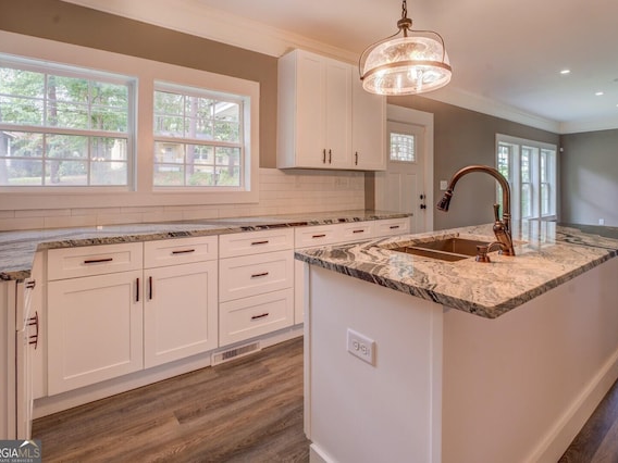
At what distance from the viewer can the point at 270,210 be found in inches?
138

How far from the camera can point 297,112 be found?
3.26 metres

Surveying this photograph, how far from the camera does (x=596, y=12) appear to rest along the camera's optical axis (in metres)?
3.00

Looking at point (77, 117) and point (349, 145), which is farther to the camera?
point (349, 145)

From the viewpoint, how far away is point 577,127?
769 centimetres

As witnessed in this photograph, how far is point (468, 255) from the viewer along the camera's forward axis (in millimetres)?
1975

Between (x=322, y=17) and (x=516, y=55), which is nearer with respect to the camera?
(x=322, y=17)

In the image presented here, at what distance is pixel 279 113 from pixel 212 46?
30.2 inches

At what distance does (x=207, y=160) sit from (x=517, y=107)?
220 inches

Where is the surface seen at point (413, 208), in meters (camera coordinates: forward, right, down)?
(4.82, 1.37, -0.31)

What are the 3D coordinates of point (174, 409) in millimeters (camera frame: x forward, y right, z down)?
(2076, -738, 980)

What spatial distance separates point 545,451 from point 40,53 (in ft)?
11.5

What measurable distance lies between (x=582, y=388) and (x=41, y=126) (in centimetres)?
359

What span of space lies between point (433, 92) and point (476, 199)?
6.16 ft

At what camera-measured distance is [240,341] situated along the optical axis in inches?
107

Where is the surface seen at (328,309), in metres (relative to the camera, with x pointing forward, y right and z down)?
(1.50, 0.08, 0.31)

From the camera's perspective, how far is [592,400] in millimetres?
1959

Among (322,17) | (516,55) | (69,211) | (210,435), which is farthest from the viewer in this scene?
(516,55)

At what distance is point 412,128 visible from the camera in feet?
15.5

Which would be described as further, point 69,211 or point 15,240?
point 69,211

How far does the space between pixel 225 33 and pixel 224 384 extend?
2.74 meters

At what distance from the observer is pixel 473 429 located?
3.93 ft

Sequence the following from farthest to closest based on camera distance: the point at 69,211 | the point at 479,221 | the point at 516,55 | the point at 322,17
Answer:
the point at 479,221
the point at 516,55
the point at 322,17
the point at 69,211
